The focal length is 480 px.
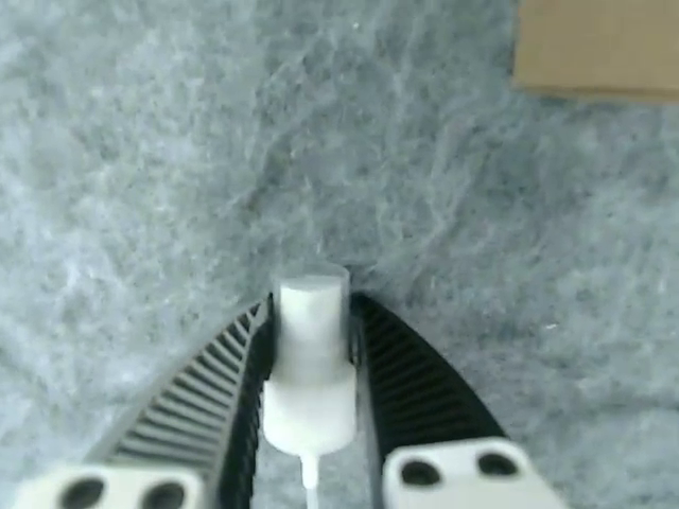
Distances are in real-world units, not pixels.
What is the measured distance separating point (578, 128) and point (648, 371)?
7.0cm

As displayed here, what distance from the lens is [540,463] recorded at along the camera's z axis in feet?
0.458

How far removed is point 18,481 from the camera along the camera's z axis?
14.4 cm

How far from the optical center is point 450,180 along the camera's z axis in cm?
11.3

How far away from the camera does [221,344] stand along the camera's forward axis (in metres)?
0.109

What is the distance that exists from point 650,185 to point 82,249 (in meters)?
0.139

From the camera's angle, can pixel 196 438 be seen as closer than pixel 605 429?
Yes

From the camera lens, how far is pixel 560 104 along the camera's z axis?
10.9 cm

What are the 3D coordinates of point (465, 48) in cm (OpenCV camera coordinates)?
(2.7, -4.6, 10.4)

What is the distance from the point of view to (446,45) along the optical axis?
10.4cm

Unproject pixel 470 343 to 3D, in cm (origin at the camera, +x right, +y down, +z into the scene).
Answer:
(3.5, 2.2, 12.6)

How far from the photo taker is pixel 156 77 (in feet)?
0.347

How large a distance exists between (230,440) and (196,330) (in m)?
0.047

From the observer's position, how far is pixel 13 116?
0.356 feet

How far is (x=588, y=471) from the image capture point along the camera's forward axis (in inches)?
5.53

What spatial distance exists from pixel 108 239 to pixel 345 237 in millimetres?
58

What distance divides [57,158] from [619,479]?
17.6 centimetres

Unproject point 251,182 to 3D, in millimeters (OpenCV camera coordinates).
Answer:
(-21, -18, 113)

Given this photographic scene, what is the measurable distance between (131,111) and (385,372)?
8.1 cm

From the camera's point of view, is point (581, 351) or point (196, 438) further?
point (581, 351)
